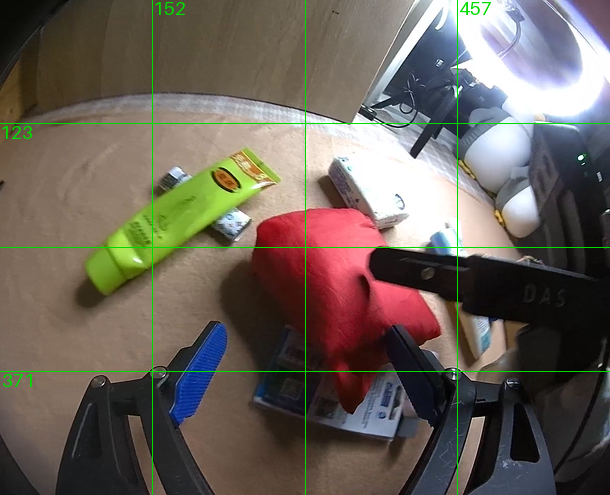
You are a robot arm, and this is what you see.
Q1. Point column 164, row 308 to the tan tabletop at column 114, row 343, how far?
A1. About 4.4 centimetres.

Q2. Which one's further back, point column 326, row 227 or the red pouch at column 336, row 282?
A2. Point column 326, row 227.

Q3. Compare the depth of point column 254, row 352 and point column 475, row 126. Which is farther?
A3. Point column 475, row 126.

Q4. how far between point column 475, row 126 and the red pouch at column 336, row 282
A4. About 53.0 centimetres.

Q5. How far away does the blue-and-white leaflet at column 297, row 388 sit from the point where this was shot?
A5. About 12.9 centimetres.

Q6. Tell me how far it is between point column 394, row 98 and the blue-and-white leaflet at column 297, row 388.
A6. About 45.5 centimetres.

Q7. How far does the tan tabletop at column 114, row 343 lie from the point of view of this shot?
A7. About 10.4 centimetres.

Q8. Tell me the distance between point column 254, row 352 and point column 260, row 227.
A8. About 7.7 centimetres.

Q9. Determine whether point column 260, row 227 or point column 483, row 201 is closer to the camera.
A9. Point column 260, row 227.

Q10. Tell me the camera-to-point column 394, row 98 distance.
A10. About 33.0 centimetres.

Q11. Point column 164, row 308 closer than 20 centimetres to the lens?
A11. Yes.

